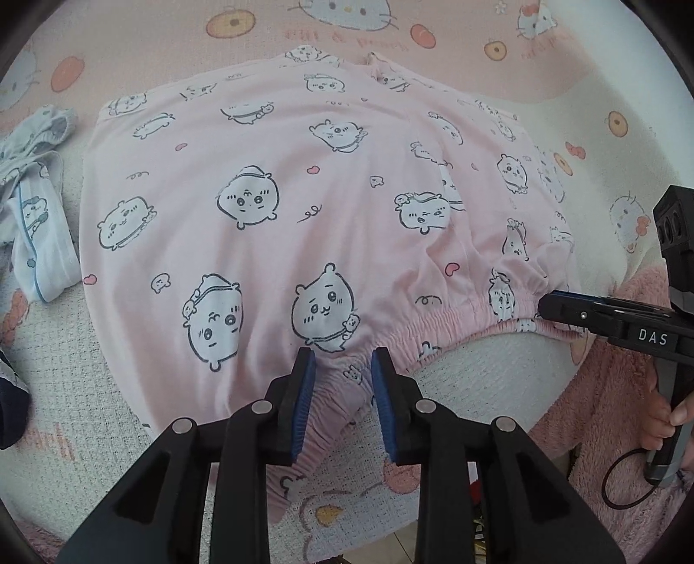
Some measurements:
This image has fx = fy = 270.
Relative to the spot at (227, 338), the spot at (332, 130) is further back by six centimetres.
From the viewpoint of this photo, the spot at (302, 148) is sixteen centimetres away.
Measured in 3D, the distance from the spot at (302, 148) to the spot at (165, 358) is fifteen centimetres.
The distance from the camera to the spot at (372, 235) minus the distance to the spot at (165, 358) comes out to four centimetres.
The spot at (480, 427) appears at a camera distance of seven centimetres.
